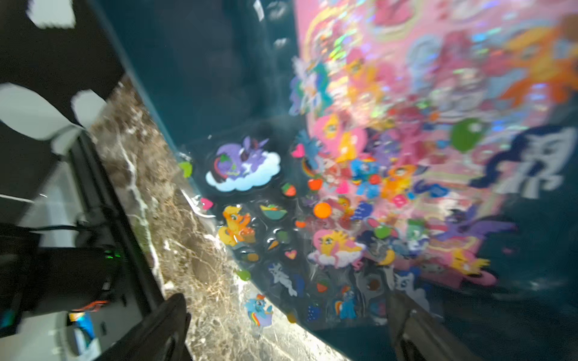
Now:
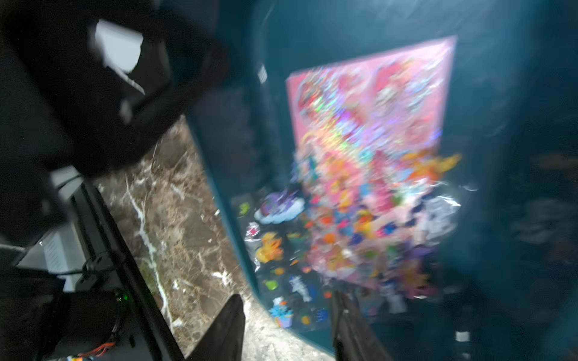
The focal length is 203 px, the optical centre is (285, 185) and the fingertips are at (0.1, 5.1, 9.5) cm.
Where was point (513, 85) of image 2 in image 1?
out of view
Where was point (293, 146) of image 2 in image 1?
[295, 46]
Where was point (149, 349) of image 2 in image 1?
[140, 310]
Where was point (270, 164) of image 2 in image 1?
[260, 86]
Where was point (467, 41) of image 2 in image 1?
out of view
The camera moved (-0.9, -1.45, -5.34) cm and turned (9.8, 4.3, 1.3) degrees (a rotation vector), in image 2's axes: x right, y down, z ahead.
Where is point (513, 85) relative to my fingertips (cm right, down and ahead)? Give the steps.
Same point in image 1: out of view, so can't triangulate
Depth by eye ≈ 10.1 cm
Right of the camera ≈ 11.4 cm
Down from the camera ≈ -4.7 cm
Offset = (right, down, depth) - fingertips = (11.4, -4.7, 10.1) - (0.1, 5.1, 9.5) = (11.3, -9.8, 0.6) cm
Between the fingers? no
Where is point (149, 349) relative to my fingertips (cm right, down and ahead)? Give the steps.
Same point in image 1: (140, 310)
Lens distortion: small
With the camera's turn undone = (140, 310) rotated by (-9.8, -4.3, -1.3) degrees = (96, 379)
Shift in x = 96 - 149 = -53 px
Pixels from centre = 96 - 285 = -189 px
Depth = (focal length × move right - pixels from centre × move ahead) / shift = (203 × (-0.9) - (-189) × (-5.34)) / (-53) = (-182.7 - 1009.26) / (-53) = -1191.96 / (-53) = 22.5 cm
Right of the camera ≈ -15.3 cm
Down from the camera ≈ 17.1 cm
Offset = (right, down, depth) - fingertips = (-15.3, 17.1, 22.5) - (0.1, 5.1, 9.5) = (-15.4, 12.0, 13.0) cm
Between the fingers? no
